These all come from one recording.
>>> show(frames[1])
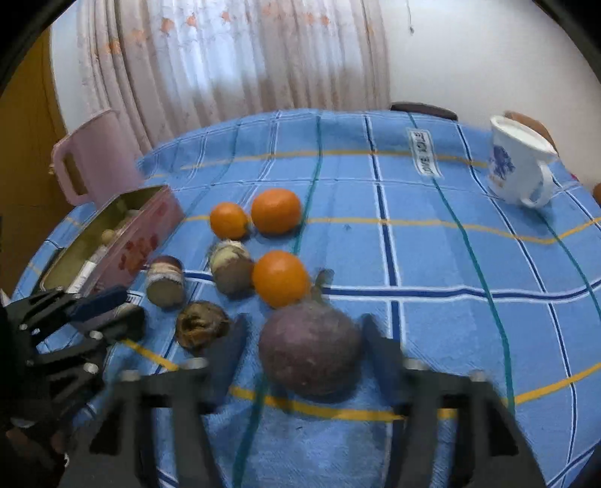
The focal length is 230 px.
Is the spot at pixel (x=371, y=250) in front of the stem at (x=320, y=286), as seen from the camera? no
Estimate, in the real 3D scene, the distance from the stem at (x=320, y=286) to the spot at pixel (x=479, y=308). 11.4 cm
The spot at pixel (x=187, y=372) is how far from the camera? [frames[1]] 6.6 cm
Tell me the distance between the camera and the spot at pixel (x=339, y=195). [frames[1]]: 24.0 cm
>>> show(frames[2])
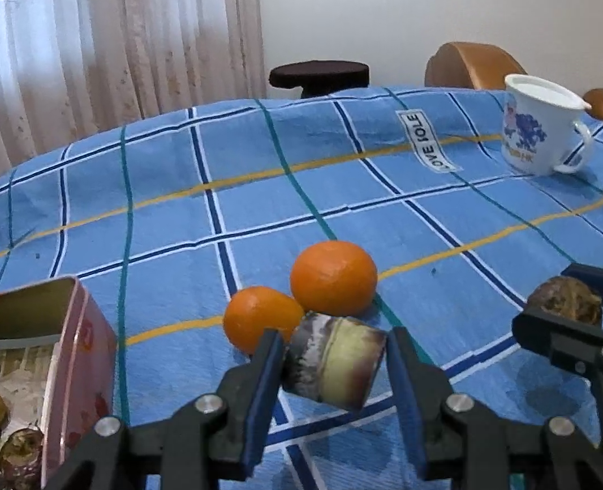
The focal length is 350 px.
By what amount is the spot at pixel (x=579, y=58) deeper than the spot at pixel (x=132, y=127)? 147.4 cm
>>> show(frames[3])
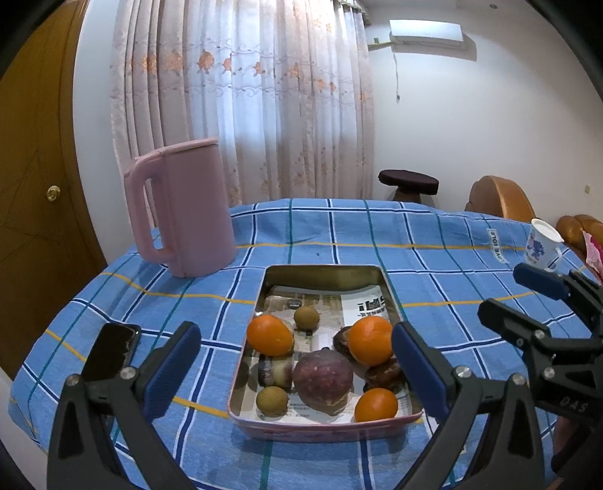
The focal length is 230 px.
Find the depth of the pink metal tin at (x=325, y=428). 12.3 cm
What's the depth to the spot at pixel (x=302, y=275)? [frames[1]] 14.2 cm
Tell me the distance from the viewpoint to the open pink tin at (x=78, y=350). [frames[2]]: 13.6 cm
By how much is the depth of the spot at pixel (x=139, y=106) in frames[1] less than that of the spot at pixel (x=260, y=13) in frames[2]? 136.9 cm
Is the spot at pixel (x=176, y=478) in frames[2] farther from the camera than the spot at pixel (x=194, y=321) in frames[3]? no
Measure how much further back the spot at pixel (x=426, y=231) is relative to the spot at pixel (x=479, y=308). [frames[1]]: 6.1 cm
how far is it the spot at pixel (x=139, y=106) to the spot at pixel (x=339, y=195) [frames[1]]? 109.0 cm
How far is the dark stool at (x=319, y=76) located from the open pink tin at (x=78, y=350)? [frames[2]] 193.8 cm
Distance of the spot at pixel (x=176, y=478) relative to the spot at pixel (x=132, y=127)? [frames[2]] 36.2 cm
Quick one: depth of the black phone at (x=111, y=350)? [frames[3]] 20.3 cm
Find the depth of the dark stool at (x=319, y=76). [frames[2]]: 178.4 cm
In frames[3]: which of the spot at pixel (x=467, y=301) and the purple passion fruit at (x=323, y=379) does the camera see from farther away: the spot at pixel (x=467, y=301)
